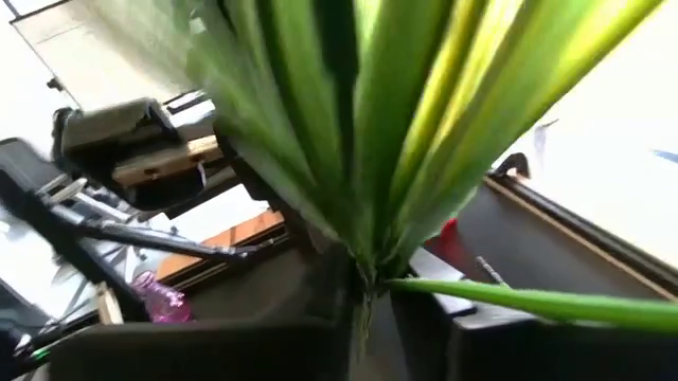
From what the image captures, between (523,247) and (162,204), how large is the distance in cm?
48.2

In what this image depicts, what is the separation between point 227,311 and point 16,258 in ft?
9.606

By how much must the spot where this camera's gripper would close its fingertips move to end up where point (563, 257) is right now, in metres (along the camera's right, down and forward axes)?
(0.283, 0.071, 0.351)

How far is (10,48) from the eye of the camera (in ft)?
8.120

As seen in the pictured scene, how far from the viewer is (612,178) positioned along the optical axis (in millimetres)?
1695

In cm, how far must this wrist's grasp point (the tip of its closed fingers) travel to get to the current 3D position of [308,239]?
59.1

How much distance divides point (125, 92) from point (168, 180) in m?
3.147

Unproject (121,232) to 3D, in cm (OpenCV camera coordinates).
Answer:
(-39.4, 7.2, 60.0)

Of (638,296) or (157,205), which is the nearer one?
(157,205)

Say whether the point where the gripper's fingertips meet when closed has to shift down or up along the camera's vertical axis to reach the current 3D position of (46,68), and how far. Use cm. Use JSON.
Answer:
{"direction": "up", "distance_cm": 94.7}

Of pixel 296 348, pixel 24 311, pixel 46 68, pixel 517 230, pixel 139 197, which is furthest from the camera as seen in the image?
pixel 46 68

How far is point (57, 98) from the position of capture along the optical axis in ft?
8.723

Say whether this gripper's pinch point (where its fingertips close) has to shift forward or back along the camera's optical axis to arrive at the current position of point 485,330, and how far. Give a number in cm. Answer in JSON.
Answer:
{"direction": "back", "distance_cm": 5.8}

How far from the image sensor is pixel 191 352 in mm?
35

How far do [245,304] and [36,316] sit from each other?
268.8 cm

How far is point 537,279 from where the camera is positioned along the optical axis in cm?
44.6

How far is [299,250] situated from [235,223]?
0.251 m

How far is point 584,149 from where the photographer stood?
194.5cm

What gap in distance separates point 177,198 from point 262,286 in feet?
1.564

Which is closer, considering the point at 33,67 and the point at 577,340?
the point at 577,340

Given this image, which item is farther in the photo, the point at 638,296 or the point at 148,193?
the point at 638,296

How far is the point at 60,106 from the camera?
2683 mm

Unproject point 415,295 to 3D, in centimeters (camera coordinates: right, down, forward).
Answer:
(1.6, 2.4, 7.8)

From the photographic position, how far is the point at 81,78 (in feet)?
8.594

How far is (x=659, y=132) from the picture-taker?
1.842 meters

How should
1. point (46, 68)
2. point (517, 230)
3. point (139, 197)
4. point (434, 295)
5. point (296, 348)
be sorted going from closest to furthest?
point (296, 348)
point (434, 295)
point (139, 197)
point (517, 230)
point (46, 68)

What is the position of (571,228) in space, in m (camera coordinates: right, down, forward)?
(0.324, 0.053, 0.488)
